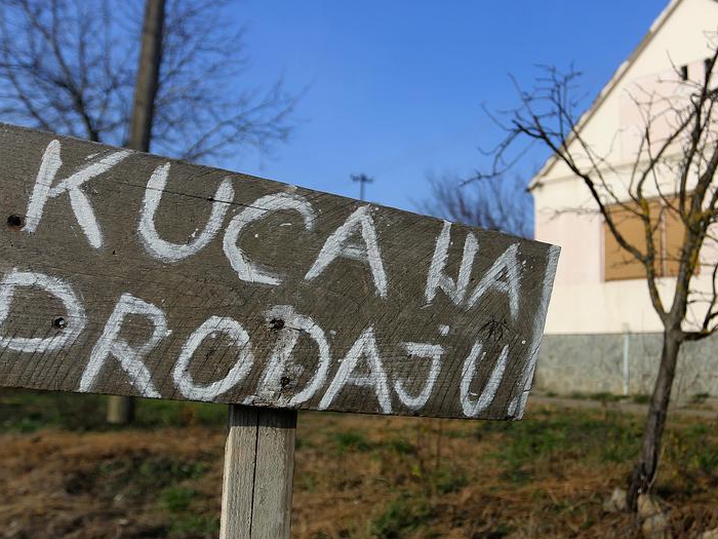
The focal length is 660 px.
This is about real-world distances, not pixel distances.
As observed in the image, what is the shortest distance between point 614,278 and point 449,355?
458 inches

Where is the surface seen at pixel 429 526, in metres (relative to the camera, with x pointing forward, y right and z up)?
(3.72, 0.41, -1.46)

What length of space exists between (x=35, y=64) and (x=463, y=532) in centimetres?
932

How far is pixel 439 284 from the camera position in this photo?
4.57ft

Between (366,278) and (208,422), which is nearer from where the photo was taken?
(366,278)

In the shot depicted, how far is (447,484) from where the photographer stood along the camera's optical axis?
4.51 meters

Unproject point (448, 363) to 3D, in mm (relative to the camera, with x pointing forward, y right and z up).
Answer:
(1381, 193, -201)

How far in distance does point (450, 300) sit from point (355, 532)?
2.78 metres

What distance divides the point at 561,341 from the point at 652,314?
2078mm

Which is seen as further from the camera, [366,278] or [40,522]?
[40,522]

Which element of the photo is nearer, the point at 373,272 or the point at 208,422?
the point at 373,272

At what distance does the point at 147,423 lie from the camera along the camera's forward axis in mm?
8470

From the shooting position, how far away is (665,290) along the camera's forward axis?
10.6 meters

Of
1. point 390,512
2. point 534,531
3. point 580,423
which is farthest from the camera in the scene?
point 580,423

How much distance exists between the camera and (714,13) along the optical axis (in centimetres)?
1097

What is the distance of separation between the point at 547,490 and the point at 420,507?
0.82 m

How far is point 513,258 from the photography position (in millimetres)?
1484

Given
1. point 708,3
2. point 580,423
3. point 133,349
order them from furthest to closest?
point 708,3 > point 580,423 > point 133,349

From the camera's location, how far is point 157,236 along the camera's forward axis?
4.01 ft

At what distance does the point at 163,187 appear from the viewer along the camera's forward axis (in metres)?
1.24

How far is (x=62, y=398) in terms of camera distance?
1079 centimetres

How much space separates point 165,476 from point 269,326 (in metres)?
4.78

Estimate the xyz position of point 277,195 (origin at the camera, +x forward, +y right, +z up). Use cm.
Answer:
(131, -15, 14)
